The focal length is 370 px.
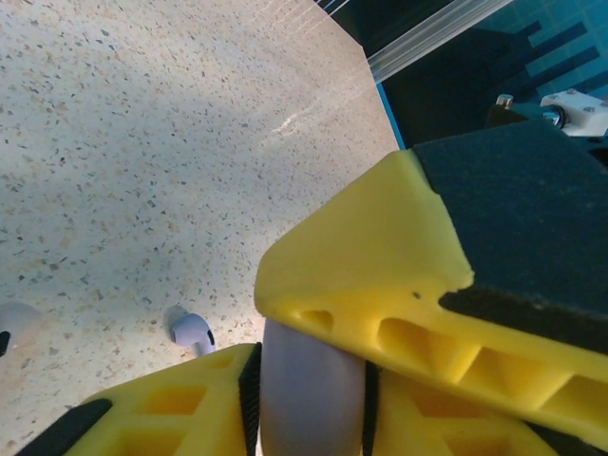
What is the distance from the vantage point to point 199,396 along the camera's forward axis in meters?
0.07

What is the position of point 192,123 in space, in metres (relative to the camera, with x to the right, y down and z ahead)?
(-0.073, -0.068, 0.242)

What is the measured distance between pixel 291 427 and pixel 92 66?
8.25 inches

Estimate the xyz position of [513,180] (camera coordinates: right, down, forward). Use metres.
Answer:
(0.035, -0.008, 0.061)

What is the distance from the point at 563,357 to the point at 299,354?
3.9 centimetres

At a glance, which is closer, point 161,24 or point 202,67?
point 161,24

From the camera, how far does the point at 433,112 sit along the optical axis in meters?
0.67

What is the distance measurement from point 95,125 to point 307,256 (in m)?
0.17

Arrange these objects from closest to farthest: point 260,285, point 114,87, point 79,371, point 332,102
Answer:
point 260,285 → point 79,371 → point 114,87 → point 332,102

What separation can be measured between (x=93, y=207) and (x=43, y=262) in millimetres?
34

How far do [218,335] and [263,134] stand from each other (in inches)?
6.81

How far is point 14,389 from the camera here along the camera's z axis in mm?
125

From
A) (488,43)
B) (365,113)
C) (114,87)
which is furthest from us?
(488,43)

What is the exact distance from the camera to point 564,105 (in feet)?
0.43

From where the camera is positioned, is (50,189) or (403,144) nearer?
(50,189)

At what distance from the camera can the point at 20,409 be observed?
0.12 metres

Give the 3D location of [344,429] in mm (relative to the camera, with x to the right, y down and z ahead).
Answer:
(7, 37, 68)

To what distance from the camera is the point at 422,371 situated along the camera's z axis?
58 mm

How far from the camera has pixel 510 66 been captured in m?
0.60

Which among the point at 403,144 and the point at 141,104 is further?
the point at 403,144

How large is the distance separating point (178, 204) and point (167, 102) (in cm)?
7.1

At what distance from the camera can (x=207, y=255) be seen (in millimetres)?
213

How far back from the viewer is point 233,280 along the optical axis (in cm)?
22.2
